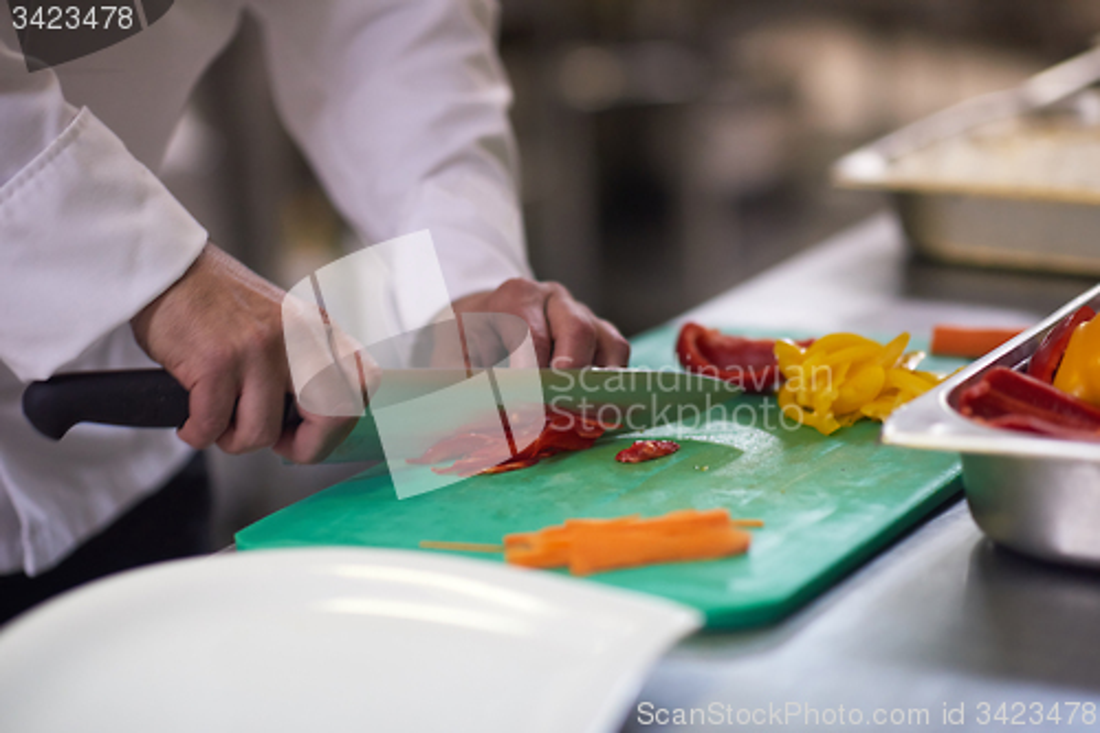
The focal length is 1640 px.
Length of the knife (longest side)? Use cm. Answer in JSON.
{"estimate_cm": 36.3}
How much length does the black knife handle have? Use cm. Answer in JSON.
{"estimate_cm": 13.7}
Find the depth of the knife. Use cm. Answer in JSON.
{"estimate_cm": 86.3}
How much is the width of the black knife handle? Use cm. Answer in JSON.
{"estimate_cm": 2.6}
